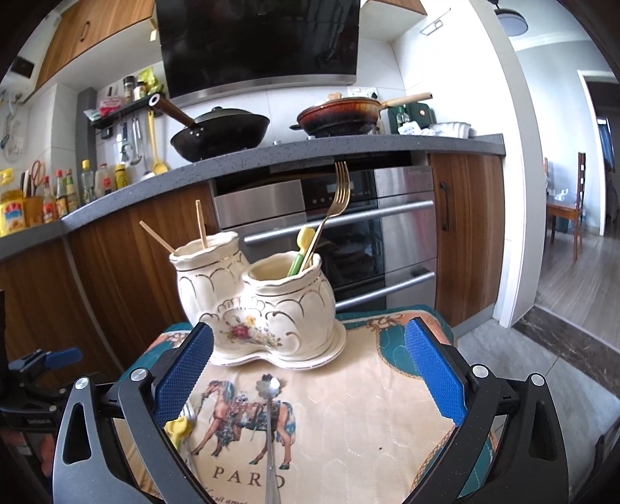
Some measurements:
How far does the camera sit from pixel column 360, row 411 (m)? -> Roughly 0.18 meters.
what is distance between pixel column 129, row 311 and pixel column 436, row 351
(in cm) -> The distance is about 69 centimeters.
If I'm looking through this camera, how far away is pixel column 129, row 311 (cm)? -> Somewhere near 49 centimeters.
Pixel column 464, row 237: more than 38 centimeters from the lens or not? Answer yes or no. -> Yes.
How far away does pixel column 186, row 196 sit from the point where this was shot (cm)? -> That's 47 centimeters.
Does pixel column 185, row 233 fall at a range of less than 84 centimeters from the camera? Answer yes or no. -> Yes.
